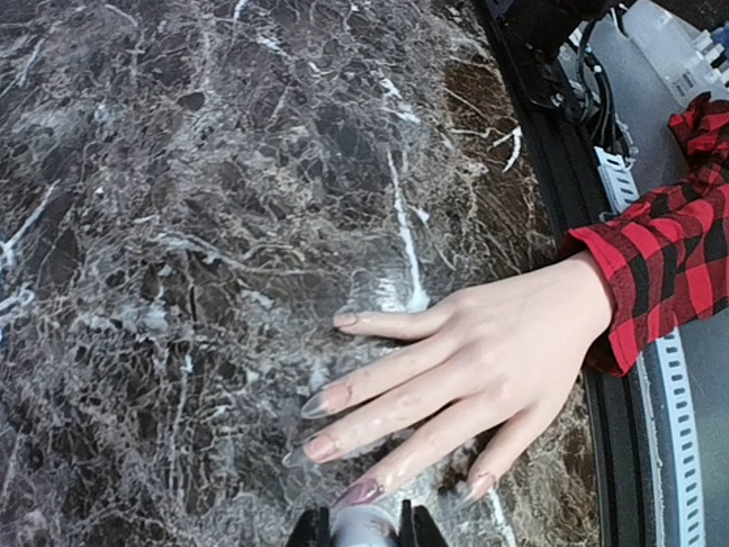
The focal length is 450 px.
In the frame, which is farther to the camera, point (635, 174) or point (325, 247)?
point (635, 174)

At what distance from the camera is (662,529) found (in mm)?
229

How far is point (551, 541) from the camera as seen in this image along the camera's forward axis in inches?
8.17

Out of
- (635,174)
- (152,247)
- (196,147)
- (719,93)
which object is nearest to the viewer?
(152,247)

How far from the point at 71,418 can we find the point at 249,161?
0.160m

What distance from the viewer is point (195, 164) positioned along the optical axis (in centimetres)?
22.7

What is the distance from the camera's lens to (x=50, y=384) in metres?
0.162

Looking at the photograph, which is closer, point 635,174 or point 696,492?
point 696,492

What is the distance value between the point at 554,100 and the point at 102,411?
1.279 ft

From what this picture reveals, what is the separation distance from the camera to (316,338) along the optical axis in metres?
0.212

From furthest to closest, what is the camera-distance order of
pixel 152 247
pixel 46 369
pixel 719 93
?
pixel 719 93
pixel 152 247
pixel 46 369

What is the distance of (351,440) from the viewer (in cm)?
16.8

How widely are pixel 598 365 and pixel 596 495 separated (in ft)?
0.268

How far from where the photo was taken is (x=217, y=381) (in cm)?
19.0

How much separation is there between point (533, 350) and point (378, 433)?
0.090 m

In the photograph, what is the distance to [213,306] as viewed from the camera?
20.2 cm

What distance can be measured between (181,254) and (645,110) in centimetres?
51.1

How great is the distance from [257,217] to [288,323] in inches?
2.30

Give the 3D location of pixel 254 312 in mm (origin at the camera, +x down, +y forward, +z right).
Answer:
(18, 208, -52)

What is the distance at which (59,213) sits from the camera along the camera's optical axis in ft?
0.629

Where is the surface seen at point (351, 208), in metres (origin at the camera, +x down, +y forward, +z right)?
(-0.036, 0.247, -0.007)

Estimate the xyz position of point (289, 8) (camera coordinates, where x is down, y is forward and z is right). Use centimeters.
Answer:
(-20.5, 30.3, -5.6)

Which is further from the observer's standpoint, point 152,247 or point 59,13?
point 59,13
